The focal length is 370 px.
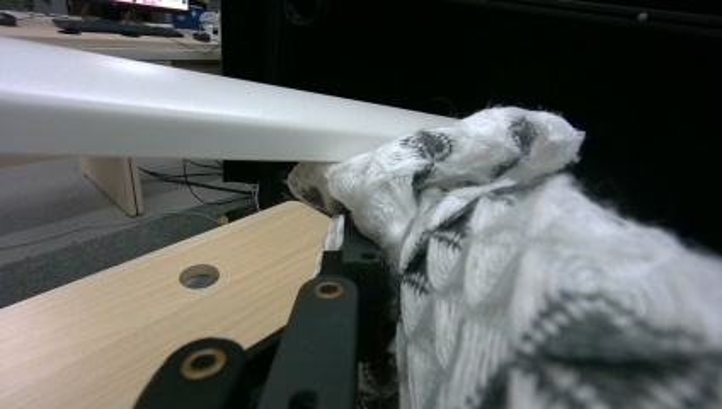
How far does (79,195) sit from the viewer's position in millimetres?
1701

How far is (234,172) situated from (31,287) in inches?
32.21

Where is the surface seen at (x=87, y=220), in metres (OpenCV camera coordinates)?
(-1.154, 0.071, 1.553)

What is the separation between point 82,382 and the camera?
13.15 inches

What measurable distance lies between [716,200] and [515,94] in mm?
519

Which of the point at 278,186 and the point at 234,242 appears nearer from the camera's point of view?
the point at 234,242

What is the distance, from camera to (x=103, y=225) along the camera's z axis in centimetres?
153.9

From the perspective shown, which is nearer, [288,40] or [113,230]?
[288,40]

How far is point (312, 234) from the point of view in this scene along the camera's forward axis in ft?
1.981

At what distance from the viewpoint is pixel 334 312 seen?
0.071 meters

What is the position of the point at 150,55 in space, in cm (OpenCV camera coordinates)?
(-78.4, -55.8, 137.5)

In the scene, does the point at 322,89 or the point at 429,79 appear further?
the point at 322,89

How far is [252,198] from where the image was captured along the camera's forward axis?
189.3 centimetres

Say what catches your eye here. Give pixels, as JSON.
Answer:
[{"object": "head bar", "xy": [169, 109]}, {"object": "bunched cloth", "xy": [511, 256]}]

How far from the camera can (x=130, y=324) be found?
39.6cm

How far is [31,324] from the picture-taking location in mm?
378

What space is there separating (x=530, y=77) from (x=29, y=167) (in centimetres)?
229.6

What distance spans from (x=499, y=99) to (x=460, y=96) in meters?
0.115
